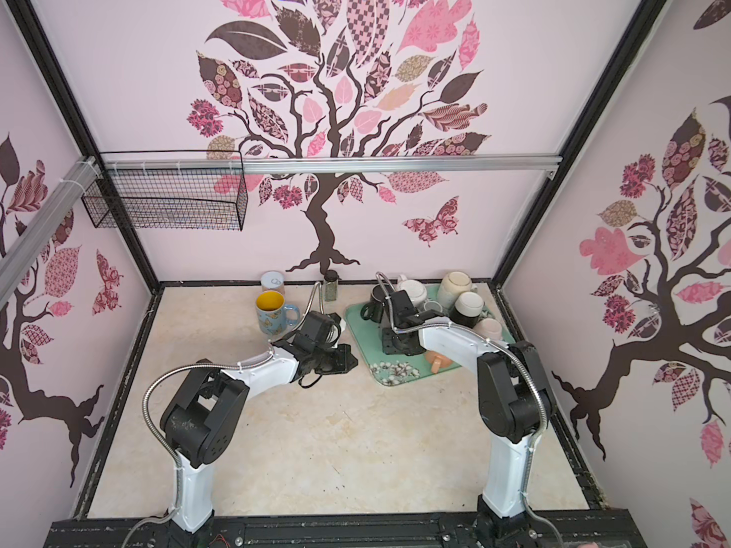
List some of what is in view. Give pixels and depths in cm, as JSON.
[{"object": "white pink tape roll", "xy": [271, 280], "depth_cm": 115.9}, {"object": "cream beige mug", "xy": [454, 283], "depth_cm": 110.6}, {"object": "glass spice jar black lid", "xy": [331, 277], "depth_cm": 112.9}]
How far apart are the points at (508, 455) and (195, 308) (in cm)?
93.5
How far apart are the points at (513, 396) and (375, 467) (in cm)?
42.8
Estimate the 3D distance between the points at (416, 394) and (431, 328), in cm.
34.1
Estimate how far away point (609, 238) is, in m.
0.824
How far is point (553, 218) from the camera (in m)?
1.030
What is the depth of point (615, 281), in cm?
80.8
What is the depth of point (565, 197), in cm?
97.5
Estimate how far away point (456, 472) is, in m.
0.846
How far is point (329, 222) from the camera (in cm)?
111.8
